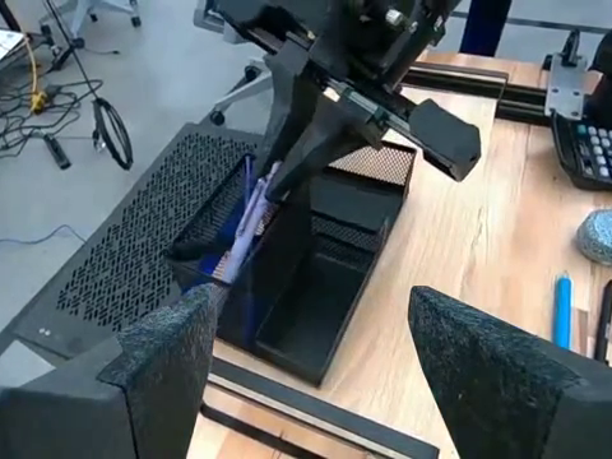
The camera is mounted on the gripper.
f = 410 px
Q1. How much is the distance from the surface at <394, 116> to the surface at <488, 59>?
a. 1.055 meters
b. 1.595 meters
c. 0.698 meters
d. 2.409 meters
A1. c

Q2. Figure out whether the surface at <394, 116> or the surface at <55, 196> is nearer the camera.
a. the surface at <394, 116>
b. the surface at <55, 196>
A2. a

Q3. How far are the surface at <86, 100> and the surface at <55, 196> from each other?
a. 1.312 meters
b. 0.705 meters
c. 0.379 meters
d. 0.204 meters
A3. b

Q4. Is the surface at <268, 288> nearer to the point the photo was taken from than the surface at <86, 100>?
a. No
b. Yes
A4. b

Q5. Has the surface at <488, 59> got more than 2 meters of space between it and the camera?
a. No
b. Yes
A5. a

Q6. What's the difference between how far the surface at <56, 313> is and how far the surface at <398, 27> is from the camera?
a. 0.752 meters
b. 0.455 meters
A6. b

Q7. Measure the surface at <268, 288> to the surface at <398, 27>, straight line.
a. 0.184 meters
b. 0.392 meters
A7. a

